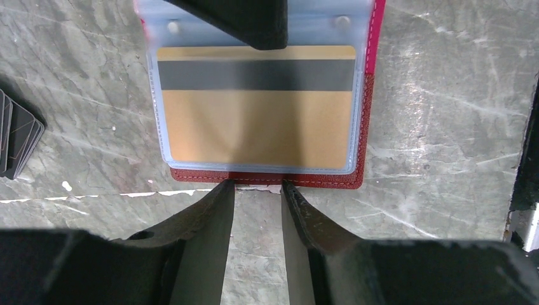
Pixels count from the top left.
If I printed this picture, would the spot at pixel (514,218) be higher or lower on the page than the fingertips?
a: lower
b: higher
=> a
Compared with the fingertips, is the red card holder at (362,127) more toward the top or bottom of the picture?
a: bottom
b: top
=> b
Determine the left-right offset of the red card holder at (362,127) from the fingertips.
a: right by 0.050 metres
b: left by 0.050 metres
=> a
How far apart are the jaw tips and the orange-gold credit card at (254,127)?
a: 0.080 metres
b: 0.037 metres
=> b
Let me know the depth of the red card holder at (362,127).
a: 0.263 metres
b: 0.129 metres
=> b
